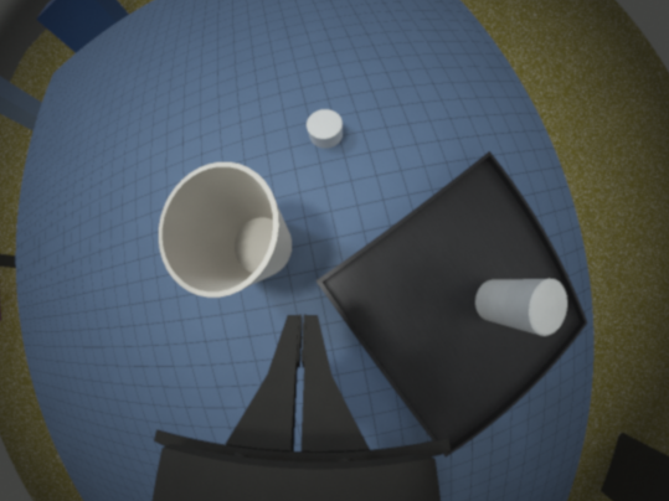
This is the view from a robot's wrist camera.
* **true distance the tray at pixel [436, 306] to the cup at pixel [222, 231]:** 20.4 cm
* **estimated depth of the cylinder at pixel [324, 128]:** 23.9 cm
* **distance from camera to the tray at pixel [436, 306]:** 23.6 cm
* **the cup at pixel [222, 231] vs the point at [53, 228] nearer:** the cup at pixel [222, 231]
